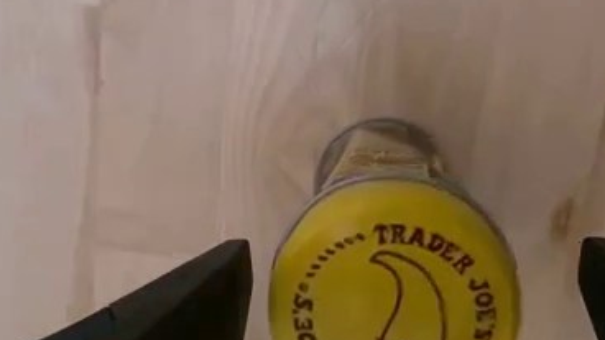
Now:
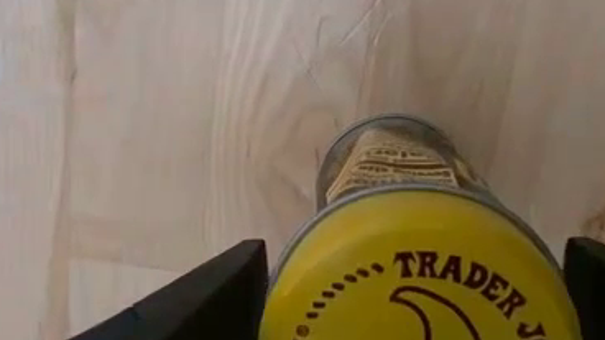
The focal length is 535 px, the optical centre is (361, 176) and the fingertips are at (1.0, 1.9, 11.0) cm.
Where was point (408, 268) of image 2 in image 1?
[383, 237]
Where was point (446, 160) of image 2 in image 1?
[425, 156]
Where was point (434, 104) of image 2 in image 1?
[419, 109]
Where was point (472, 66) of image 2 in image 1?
[451, 76]
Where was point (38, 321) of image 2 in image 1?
[66, 303]
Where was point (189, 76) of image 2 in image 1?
[202, 85]
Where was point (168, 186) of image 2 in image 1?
[182, 181]
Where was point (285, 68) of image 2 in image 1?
[286, 77]
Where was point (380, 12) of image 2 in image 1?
[370, 28]
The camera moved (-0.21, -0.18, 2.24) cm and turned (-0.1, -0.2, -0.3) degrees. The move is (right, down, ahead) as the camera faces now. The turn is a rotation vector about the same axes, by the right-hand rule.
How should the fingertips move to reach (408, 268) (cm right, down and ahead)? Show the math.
In image 1: (383, 237)
Lens distortion: small
Without the rotation = (383, 237) rotated by (0.1, 0.2, 0.3) degrees = (385, 236)
Disparity in y = 236 − 268 = -32 px
Pixels from centre = 236 − 176 = 60 px
Depth = (focal length × move down − pixels from centre × move ahead) ÷ disparity = (535 × (-0.18) − 60 × 2.24) ÷ (-32) = (-96.3 − 134.4) ÷ (-32) = -230.7 ÷ (-32) = 7.2 cm
Right of the camera = (x − centre x) × depth ÷ focal length = (408 − 361) × 7.2 ÷ 535 = 0.6 cm
Down from the camera = (y − centre y) × depth ÷ focal length = (268 − 176) × 7.2 ÷ 535 = 1.2 cm
From the fingertips = (right, down, depth) − fingertips = (0.6, 1.2, 7.2) − (1.0, 1.9, 11.0) = (-0.4, -0.7, -3.8) cm
Would the fingertips close on that exact spot? no
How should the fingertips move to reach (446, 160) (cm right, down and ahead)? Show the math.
In image 1: (425, 156)
Lens distortion: small
Without the rotation = (425, 156) rotated by (0.1, 0.2, 0.3) degrees = (427, 155)
Disparity in x = 427 − 446 = -19 px
Pixels from centre = 427 − 361 = 66 px
Depth = (focal length × move right − pixels from centre × move ahead) ÷ disparity = (535 × (-0.21) − 66 × 2.24) ÷ (-19) = (-112.35 − 147.84) ÷ (-19) = -260.19 ÷ (-19) = 13.7 cm
Right of the camera = (x − centre x) × depth ÷ focal length = (446 − 361) × 13.7 ÷ 535 = 2.2 cm
Down from the camera = (y − centre y) × depth ÷ focal length = (160 − 176) × 13.7 ÷ 535 = -0.4 cm
From the fingertips = (right, down, depth) − fingertips = (2.2, -0.4, 13.7) − (1.0, 1.9, 11.0) = (1.2, -2.3, 2.7) cm
Would the fingertips close on that exact spot? no
